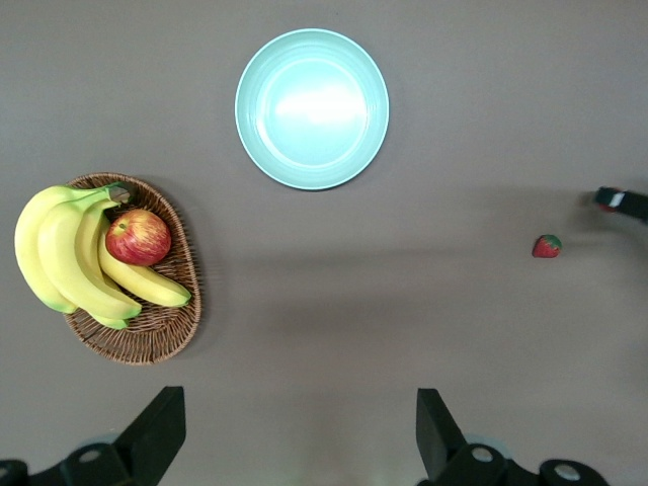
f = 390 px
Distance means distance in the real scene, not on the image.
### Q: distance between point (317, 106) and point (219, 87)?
It comes to 13.4cm.

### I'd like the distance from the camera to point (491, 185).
Point (491, 185) sits about 53.6cm away.

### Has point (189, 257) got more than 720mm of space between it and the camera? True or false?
False

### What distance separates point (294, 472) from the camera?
63.6cm or so.

